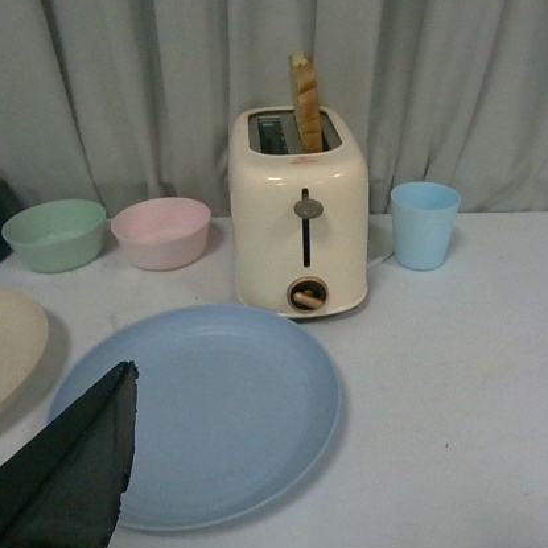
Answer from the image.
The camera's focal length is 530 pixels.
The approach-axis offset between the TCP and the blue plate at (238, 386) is 25 centimetres.
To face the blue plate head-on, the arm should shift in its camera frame down.
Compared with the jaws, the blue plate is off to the left.
